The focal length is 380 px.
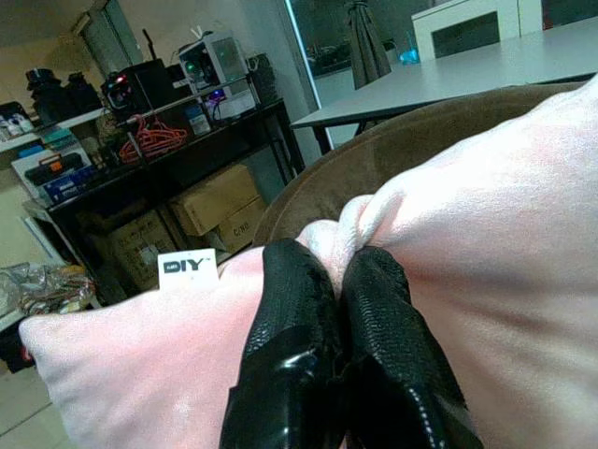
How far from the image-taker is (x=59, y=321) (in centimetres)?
13.6

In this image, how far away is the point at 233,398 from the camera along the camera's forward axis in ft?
0.202

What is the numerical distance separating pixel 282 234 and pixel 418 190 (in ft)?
2.324

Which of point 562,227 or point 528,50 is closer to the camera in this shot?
point 562,227

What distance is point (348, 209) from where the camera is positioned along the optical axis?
0.105 metres

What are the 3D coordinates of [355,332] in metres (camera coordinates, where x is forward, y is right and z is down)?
(0.067, 0.010, 0.020)

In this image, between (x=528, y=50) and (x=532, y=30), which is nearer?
(x=528, y=50)

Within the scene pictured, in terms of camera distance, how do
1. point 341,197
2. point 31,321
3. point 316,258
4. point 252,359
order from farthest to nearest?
1. point 341,197
2. point 31,321
3. point 316,258
4. point 252,359

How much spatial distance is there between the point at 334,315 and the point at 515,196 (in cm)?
6.2

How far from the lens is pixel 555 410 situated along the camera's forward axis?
0.331ft

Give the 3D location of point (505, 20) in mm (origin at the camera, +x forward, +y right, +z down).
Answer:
(1211, 673, -642)

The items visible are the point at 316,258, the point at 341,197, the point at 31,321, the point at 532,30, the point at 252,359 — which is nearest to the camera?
the point at 252,359

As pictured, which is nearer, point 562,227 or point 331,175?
point 562,227

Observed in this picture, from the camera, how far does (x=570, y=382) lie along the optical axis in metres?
0.100

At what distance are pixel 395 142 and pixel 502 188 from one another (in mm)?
715

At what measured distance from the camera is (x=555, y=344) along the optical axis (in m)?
0.101

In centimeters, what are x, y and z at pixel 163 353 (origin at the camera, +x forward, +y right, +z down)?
(11.4, -4.0, 4.0)

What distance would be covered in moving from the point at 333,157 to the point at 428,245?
30.07 inches

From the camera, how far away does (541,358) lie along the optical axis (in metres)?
0.102

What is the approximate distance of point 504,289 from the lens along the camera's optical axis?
0.332 feet

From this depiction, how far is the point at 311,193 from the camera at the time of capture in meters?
0.820

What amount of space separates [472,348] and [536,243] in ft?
0.111

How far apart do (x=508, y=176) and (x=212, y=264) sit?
97mm
